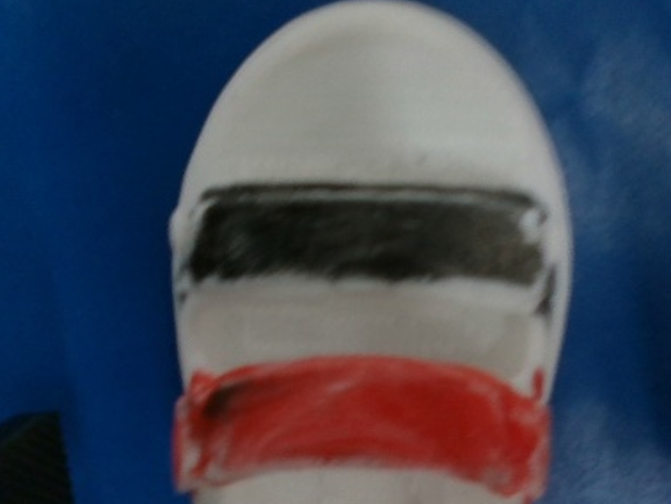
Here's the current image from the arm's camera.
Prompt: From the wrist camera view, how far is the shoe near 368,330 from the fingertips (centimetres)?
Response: 2.5 cm

